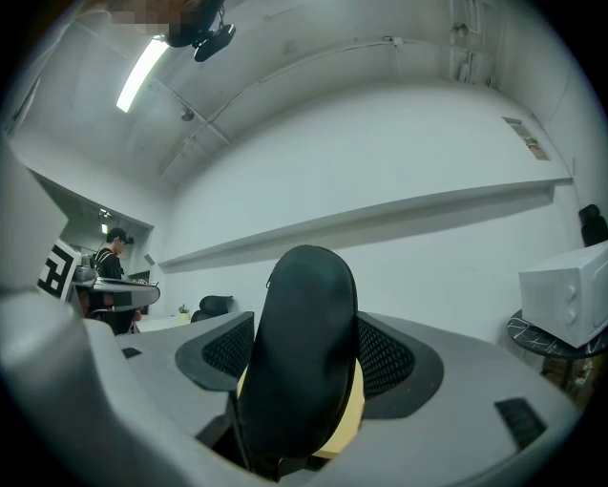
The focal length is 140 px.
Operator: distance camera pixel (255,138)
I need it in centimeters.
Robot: Roughly 145.4 centimeters.
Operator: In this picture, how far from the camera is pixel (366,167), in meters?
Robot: Depth: 0.783 meters.
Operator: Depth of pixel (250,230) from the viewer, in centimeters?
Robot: 100.7 centimeters from the camera.
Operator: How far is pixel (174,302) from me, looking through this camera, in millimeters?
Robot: Estimated at 1545 millimeters.
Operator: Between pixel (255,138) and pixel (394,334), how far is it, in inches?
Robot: 78.9 inches or so.
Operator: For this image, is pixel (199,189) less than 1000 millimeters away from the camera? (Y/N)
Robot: N.
